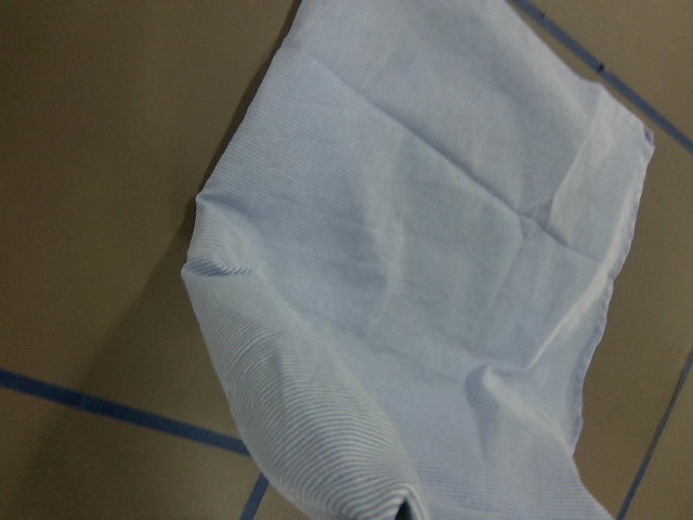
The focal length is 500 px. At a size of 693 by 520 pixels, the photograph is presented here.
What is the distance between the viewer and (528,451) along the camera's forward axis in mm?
454

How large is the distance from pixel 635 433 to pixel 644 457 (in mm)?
34

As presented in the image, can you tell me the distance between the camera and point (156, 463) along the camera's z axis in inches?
13.74

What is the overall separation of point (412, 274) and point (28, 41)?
29.0 centimetres

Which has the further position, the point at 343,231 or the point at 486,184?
the point at 486,184

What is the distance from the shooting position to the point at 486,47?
39.5 cm

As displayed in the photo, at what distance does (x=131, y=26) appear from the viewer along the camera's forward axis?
30.8cm

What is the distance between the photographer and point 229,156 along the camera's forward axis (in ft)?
1.093

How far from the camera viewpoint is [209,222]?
32.4 centimetres

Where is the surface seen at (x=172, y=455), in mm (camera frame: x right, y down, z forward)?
(-122, 135, 352)

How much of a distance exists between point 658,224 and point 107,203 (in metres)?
0.487

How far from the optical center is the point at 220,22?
32.5 cm

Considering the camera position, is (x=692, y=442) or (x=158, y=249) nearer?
(x=158, y=249)

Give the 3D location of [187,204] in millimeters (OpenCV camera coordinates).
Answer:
(-105, -39, 333)

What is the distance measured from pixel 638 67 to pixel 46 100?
0.475 metres

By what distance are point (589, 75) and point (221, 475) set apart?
442mm

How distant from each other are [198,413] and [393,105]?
0.262m

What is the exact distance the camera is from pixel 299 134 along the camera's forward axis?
0.346m

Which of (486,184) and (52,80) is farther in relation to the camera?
(486,184)

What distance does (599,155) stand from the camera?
445 mm

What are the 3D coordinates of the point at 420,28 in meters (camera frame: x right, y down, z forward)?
(0.055, -0.174, 0.374)

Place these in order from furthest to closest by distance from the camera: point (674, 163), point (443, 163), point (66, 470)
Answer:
point (674, 163)
point (443, 163)
point (66, 470)

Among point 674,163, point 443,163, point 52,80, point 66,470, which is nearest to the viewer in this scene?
point 52,80
